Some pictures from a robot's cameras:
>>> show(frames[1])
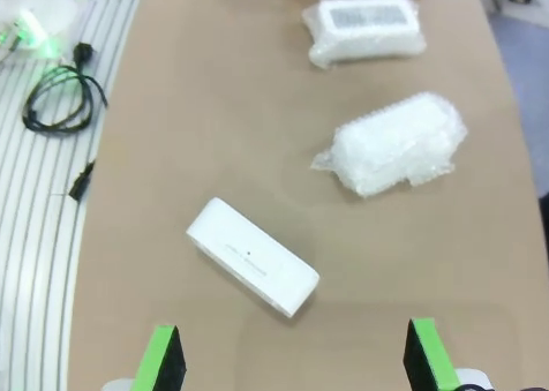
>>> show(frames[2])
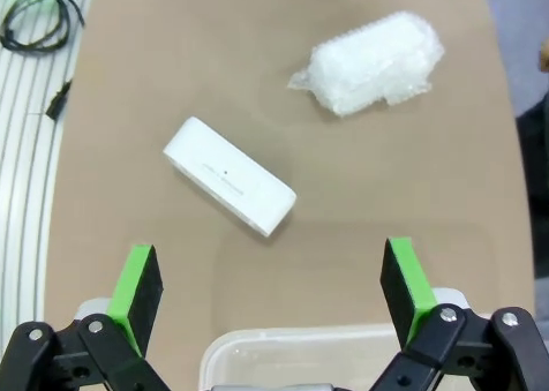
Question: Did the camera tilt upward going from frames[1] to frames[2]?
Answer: no

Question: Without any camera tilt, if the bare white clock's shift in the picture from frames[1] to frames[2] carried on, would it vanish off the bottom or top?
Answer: top

